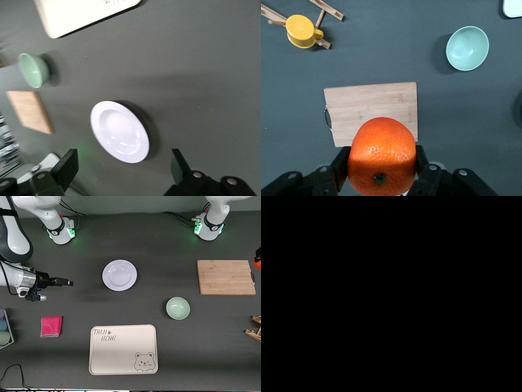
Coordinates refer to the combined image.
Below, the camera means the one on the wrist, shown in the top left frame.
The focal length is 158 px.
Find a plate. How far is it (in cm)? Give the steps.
Position in the image: (119, 131)
Endpoints: (94, 106), (145, 158)
Span in pixels = sqrt((145 - 94)**2 + (158 - 106)**2) = 73 px
Physical span ~ 22.1 cm
Depth = focal length * physical span / span in pixels = 158 * 22.1 / 73 = 47.8 cm
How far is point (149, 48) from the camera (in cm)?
36.1
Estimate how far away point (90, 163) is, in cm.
73.7
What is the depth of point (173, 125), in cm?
40.4
